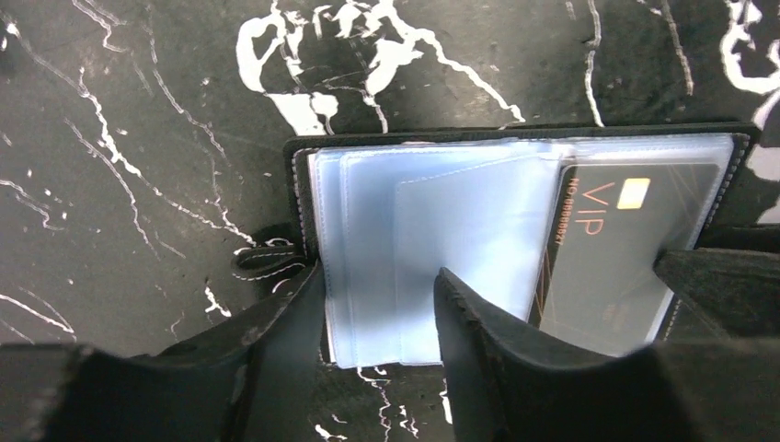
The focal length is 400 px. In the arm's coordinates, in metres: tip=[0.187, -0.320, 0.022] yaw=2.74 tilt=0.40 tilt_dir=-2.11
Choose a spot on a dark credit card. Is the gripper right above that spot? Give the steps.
Dark credit card: pixel (629, 209)
Where the gripper would land: (376, 270)
Gap right in the image ~ 0.088 m
Gap up in the image ~ 0.026 m
Image right, in the arm's axes = (cos(yaw), sin(yaw)) = (cos(2.74), sin(2.74)) = (-0.920, 0.391)
Image up, in the arm's axes = (-sin(yaw), cos(yaw)) = (-0.391, -0.920)
Move = gap right * image right + gap up * image up = 0.088 * (-0.920, 0.391) + 0.026 * (-0.391, -0.920) = (-0.091, 0.010) m
Target = tip + move = (0.187, -0.320) + (-0.091, 0.010) = (0.096, -0.310) m
Distance to move = sqrt((-0.091)**2 + 0.010**2) = 0.092 m
Lined up (within 0.02 m)? 0.092 >= 0.02, so no
